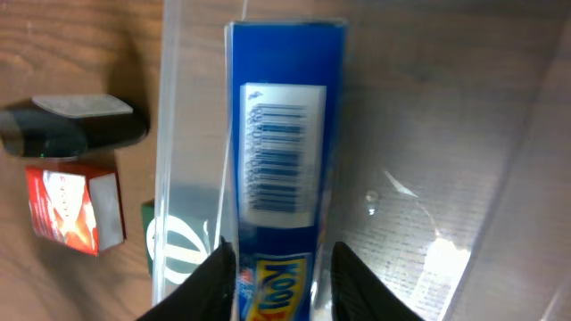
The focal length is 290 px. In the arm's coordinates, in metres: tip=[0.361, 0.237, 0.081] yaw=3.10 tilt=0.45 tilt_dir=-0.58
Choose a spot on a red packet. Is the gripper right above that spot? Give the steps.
Red packet: pixel (72, 190)
Spot straight below the gripper: (340, 189)
Offset right in the image ≈ -0.209 m
Offset up in the image ≈ -0.019 m
Image right, in the arm's axes = (cos(yaw), sin(yaw)) = (cos(3.10), sin(3.10)) = (-0.999, 0.042)
Image up, in the arm's axes = (-sin(yaw), cos(yaw)) = (-0.042, -0.999)
Move = offset right × image right + offset up × image up = -0.209 × (-0.999, 0.042) + (-0.019) × (-0.042, -0.999) = (0.210, 0.010) m
New position = tip + move = (0.361, 0.237) + (0.210, 0.010) = (0.571, 0.247) m
Length of the move = √(0.210² + 0.010²) = 0.210 m
Lined up (within 0.02 m)? 0.210 ≥ 0.02, so no
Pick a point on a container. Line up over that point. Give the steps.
Container: pixel (449, 214)
Spot straight below the gripper: (340, 189)
Offset right in the image ≈ 0.059 m
Offset up in the image ≈ -0.007 m
Image right, in the arm's axes = (cos(yaw), sin(yaw)) = (cos(3.10), sin(3.10)) = (-0.999, 0.042)
Image up, in the arm's axes = (-sin(yaw), cos(yaw)) = (-0.042, -0.999)
Move = offset right × image right + offset up × image up = 0.059 × (-0.999, 0.042) + (-0.007) × (-0.042, -0.999) = (-0.059, 0.009) m
New position = tip + move = (0.361, 0.237) + (-0.059, 0.009) = (0.302, 0.246) m
Length of the move = √((-0.059)² + 0.009²) = 0.060 m
Lined up already (within 0.02 m)? 0.060 ≥ 0.02, so no
